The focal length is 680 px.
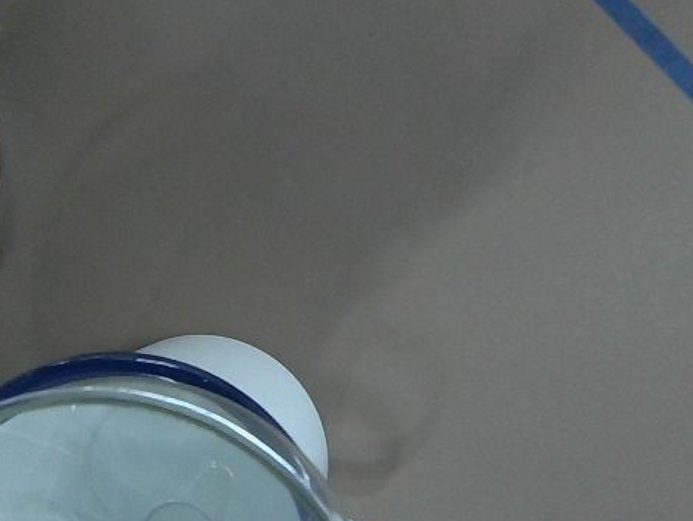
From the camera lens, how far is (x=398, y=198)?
25.9 centimetres

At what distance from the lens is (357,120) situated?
259 mm

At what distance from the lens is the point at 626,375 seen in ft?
0.845

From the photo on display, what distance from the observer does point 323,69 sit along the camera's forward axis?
0.259m

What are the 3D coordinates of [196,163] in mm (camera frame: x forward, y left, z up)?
(260, 58, 38)

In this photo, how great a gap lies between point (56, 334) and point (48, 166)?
6.6 cm

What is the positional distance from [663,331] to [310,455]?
0.138m

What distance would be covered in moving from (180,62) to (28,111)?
0.063 meters

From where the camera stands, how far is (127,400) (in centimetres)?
16.1

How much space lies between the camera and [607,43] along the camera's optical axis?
25.7 cm

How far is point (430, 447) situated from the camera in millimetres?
259

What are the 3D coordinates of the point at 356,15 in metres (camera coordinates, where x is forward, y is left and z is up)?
(0.258, -0.004, 0.093)

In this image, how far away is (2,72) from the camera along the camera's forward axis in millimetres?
261

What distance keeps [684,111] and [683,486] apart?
0.139 meters

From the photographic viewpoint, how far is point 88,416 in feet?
0.535

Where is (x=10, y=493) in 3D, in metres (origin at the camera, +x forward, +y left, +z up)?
(0.166, 0.083, -0.058)

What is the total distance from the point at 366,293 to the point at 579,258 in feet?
0.265

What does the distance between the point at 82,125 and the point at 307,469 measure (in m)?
0.168
